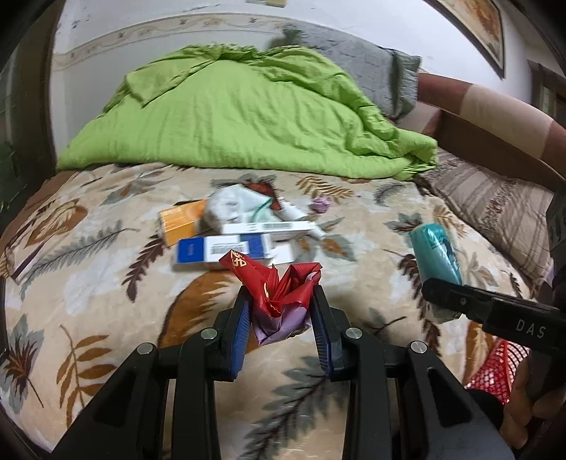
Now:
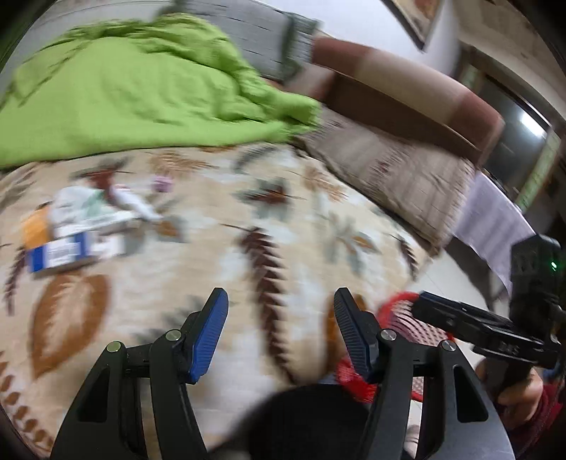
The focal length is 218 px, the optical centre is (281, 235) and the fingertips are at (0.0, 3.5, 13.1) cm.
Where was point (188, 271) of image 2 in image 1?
[365, 287]
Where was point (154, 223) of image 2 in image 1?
[317, 239]
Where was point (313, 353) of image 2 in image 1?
[459, 368]
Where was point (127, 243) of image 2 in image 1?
[295, 253]
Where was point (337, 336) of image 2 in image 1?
[474, 355]
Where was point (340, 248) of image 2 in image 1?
[472, 279]
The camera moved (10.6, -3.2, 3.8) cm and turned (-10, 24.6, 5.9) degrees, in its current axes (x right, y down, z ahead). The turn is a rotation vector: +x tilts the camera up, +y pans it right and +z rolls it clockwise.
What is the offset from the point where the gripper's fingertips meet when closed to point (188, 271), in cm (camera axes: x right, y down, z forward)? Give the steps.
Same point in image 1: (365, 287)
Lens distortion: too large to triangulate
Estimated depth ≈ 25.0 cm
Right of the camera ≈ -11.6 cm
Down from the camera ≈ 4.4 cm
From the fingertips = (right, down, depth) − fingertips = (-11.6, 4.4, 25.0) − (0.0, 3.5, 13.1) = (-11.6, 0.9, 11.9) cm
Is that point where the fingertips would close? no
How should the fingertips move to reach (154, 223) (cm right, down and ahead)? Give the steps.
Same point in image 1: (317, 239)
Lens distortion: too large to triangulate
Estimated depth ≈ 28.6 cm
Right of the camera ≈ -19.2 cm
Down from the camera ≈ -1.7 cm
From the fingertips = (right, down, depth) − fingertips = (-19.2, -1.7, 28.6) − (0.0, 3.5, 13.1) = (-19.2, -5.2, 15.5) cm
Is that point where the fingertips would close? no
